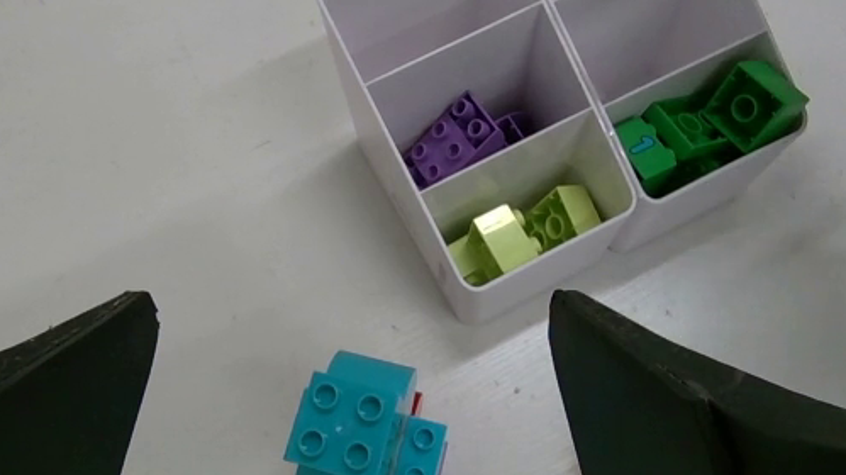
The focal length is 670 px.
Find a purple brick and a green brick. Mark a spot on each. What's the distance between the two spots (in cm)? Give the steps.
Purple brick: at (463, 134), depth ≈ 33.9 cm
Green brick: at (758, 106), depth ≈ 31.0 cm
Offset in the image plane ≈ 13.6 cm
Depth offset = 33.9 - 31.0 = 2.9 cm
Distance = √(offset in the image plane² + depth offset²) = √(13.6² + 2.9²) = 13.9 cm
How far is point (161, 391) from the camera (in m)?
0.371
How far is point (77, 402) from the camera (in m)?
0.113
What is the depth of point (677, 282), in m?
0.365
